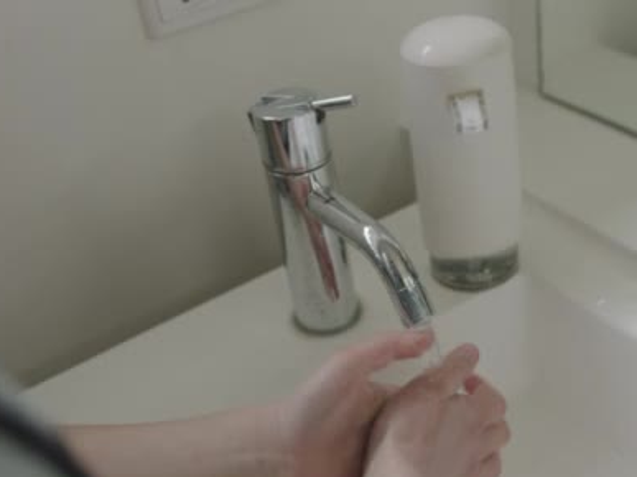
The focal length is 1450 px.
What's the soap dispenser's width? No need to be exact. It's about 3 in across.
Depth estimate for the soap dispenser, please. No need to be exact. Roughly 37 in from the viewpoint.
Tell me how long the soap dispenser is, end to end. No need to be exact. About 7 in.
